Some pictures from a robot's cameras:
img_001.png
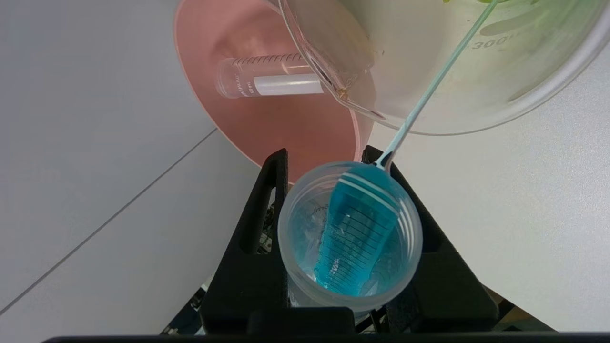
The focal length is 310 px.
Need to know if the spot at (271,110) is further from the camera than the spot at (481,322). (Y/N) Y
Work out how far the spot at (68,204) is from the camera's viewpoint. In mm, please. The camera is 285 millimeters from the spot at (68,204).
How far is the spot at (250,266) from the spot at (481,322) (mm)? It comes to 52 millimeters.
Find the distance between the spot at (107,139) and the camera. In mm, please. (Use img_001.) Estimated at 284 millimeters.
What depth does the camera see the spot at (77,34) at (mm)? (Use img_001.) Roughly 217 millimeters from the viewpoint.
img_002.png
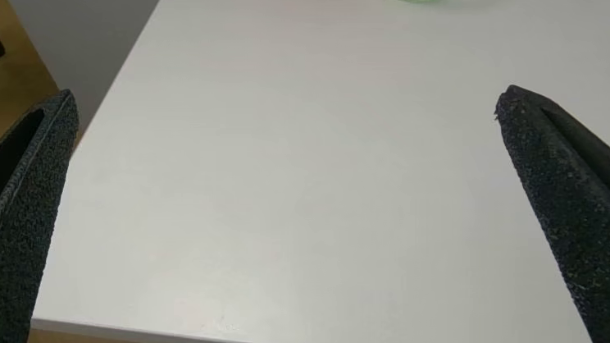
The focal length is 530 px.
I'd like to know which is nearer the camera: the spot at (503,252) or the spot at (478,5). The spot at (503,252) is nearer.
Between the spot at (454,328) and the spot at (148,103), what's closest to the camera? Going with the spot at (454,328).
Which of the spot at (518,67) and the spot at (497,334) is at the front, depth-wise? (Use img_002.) Should be the spot at (497,334).
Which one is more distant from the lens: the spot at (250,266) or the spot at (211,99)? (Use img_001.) the spot at (211,99)
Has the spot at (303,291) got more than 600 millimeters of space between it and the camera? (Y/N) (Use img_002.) N
